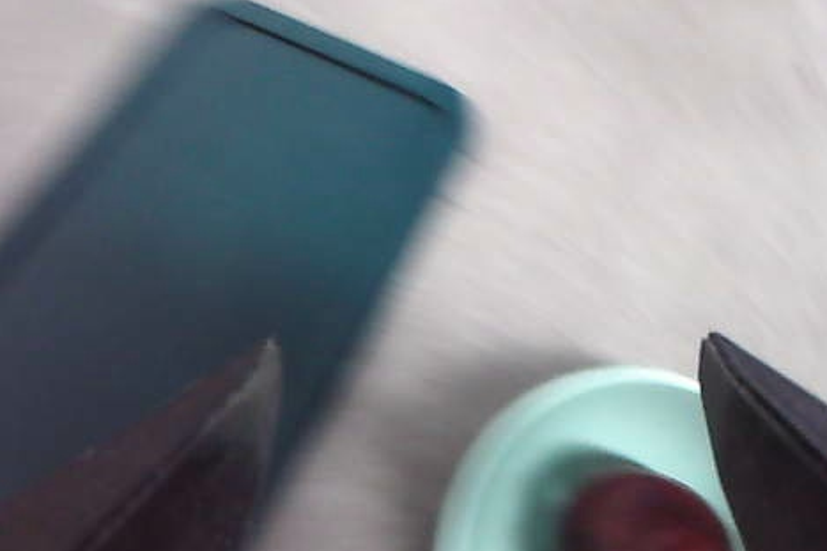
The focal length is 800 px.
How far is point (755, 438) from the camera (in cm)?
10.0
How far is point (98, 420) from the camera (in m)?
0.302
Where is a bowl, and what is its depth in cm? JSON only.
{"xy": [498, 488], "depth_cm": 27.3}
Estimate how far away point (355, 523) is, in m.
0.290
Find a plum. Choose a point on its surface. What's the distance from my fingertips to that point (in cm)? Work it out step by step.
Where the fingertips would meet: pixel (499, 361), depth ≈ 12.3 cm
Plum: pixel (643, 535), depth ≈ 24.7 cm
Forward = object depth - fingertip depth = 24.7 - 12.3 = 12.4 cm
Right of the fingertips ≈ 4.5 cm
Down from the fingertips ≈ 8.3 cm
Straight-line distance = √(forward² + right² + down²) = √(12.4² + 4.5² + 8.3²) = 15.6 cm
